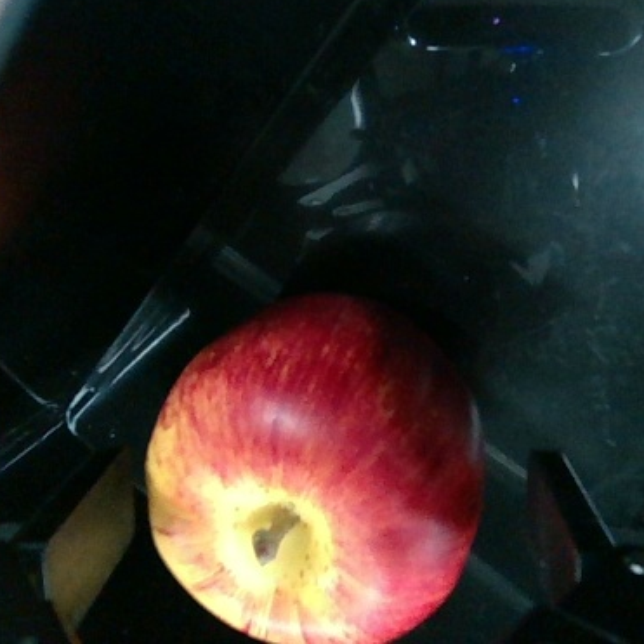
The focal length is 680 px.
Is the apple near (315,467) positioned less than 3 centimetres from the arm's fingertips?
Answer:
No.
